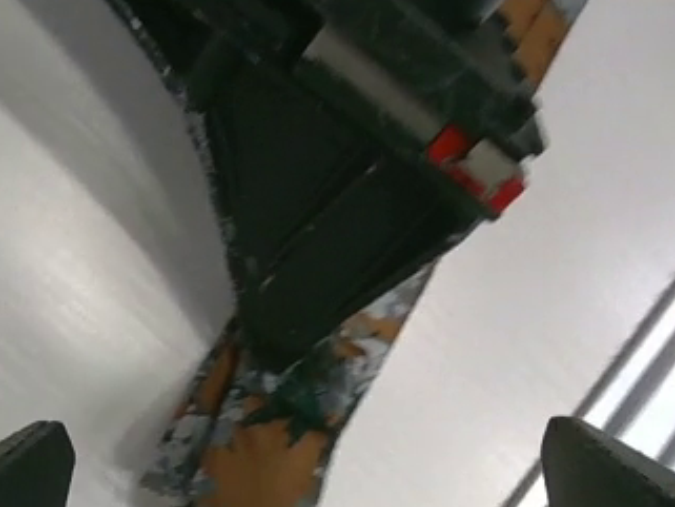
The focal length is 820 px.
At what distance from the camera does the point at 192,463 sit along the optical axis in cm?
21.3

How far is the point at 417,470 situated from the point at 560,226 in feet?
0.312

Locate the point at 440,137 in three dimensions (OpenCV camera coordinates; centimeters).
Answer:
(1.9, -2.2, 15.9)

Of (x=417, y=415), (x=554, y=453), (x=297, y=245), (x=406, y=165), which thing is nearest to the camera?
(x=554, y=453)

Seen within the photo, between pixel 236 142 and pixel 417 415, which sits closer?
pixel 236 142

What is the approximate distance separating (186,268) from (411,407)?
0.279 ft

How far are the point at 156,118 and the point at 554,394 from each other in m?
0.161

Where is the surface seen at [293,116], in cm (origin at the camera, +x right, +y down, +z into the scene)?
(-0.9, -2.8, 17.3)

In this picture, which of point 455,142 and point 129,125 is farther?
point 129,125

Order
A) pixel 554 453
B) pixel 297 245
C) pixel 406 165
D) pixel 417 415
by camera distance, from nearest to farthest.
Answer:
pixel 554 453
pixel 406 165
pixel 297 245
pixel 417 415

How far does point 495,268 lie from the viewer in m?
0.269

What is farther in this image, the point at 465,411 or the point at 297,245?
the point at 465,411

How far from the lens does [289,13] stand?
155mm

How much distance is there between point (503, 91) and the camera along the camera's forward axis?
154 millimetres

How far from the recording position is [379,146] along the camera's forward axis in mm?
165

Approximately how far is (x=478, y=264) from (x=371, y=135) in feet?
0.372

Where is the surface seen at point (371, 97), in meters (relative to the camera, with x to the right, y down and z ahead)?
(0.006, -0.029, 0.157)

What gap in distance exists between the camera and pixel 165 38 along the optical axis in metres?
0.162

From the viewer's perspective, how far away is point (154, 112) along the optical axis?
218 mm

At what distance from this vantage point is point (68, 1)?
0.683ft

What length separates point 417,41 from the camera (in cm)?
15.1

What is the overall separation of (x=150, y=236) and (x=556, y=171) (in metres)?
0.138

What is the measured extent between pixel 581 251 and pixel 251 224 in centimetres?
14.1
